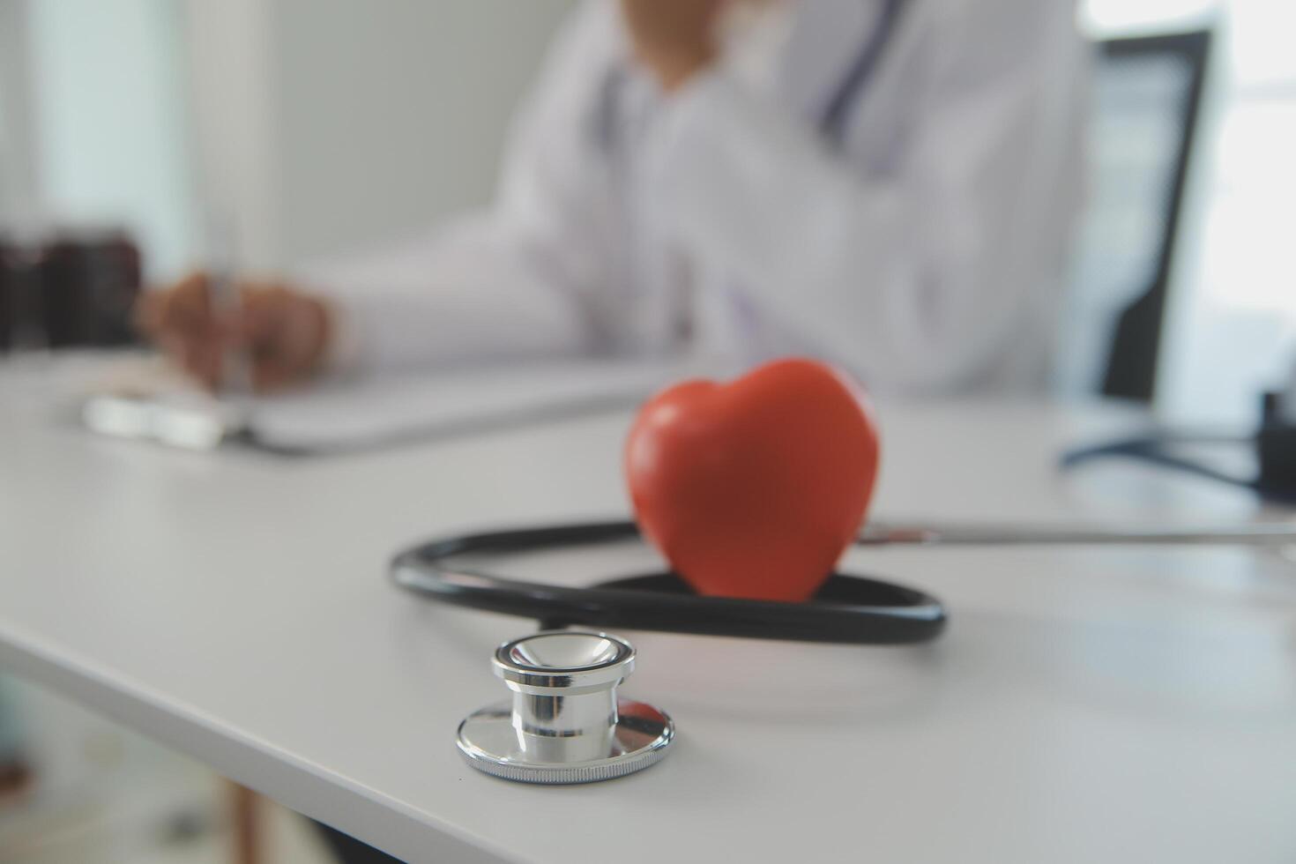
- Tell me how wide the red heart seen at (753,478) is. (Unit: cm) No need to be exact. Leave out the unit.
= 6
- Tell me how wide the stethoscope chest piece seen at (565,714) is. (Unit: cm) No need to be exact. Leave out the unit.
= 4
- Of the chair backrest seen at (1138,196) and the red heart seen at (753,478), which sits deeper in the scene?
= chair backrest
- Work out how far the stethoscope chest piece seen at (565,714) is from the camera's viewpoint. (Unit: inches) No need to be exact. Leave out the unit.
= 14
